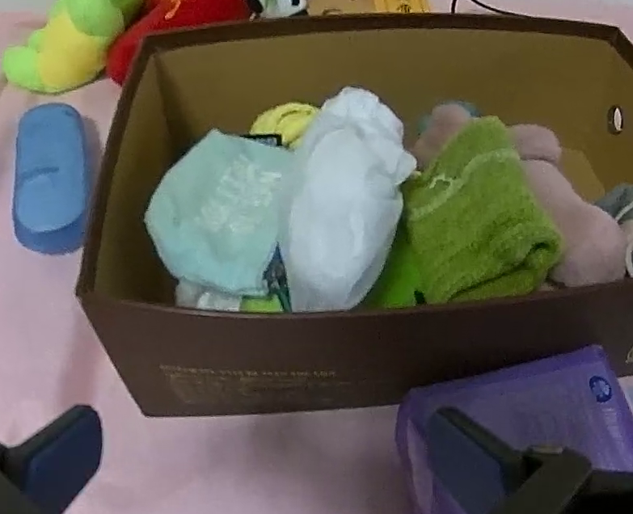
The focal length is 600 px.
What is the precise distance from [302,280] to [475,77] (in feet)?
0.816

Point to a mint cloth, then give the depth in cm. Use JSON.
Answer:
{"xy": [220, 216], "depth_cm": 28.2}

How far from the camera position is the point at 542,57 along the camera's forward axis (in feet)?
1.246

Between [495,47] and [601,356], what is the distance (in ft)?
0.728

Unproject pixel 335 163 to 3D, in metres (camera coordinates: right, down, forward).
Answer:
(0.007, -0.034, 0.218)

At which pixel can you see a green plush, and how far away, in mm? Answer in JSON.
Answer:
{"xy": [84, 23], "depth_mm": 468}

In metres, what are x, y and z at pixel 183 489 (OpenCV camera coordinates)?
(-0.064, 0.115, 0.276)

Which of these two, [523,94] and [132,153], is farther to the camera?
[523,94]

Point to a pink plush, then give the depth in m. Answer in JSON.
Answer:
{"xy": [576, 225], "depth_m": 0.243}

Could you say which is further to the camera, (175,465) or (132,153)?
(132,153)

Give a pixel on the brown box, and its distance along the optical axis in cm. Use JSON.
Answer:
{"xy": [415, 369], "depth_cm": 25.2}

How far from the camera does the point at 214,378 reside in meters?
0.260

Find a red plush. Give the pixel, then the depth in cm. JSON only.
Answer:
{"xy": [185, 10], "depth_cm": 49.7}

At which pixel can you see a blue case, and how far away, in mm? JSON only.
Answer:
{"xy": [49, 183], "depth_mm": 394}

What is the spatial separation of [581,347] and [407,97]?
217mm

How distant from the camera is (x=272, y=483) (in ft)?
0.910

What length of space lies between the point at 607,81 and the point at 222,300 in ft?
1.020

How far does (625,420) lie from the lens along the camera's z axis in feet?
0.765

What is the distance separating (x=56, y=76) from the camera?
0.500 metres

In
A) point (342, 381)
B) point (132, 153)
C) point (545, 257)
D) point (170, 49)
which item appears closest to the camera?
point (545, 257)

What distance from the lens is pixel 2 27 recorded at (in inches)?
23.51

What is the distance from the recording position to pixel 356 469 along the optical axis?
0.923ft

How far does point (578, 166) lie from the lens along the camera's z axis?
0.428 m
